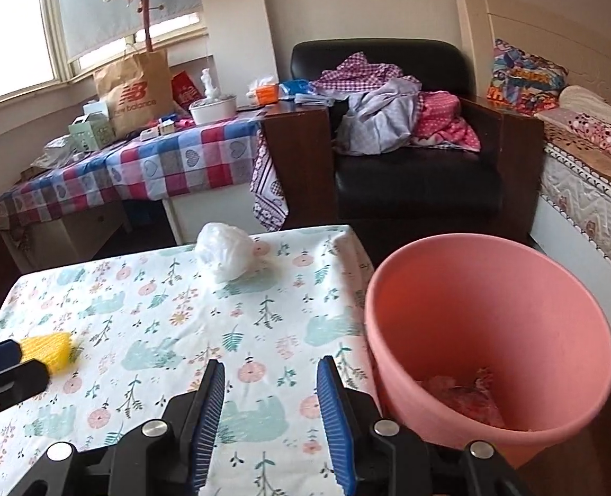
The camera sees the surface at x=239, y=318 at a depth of 29.7 centimetres.
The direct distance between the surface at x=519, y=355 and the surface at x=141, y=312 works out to 42.7 centimetres.
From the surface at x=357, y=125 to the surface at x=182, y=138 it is 55.3 centimetres.
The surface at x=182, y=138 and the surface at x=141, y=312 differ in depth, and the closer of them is the surface at x=141, y=312.
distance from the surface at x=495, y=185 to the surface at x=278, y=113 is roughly 71.4 centimetres
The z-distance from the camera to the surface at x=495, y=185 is 92.4 centimetres.
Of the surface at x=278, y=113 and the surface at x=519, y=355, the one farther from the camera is the surface at x=278, y=113.
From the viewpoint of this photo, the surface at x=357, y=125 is 99.2 centimetres away.
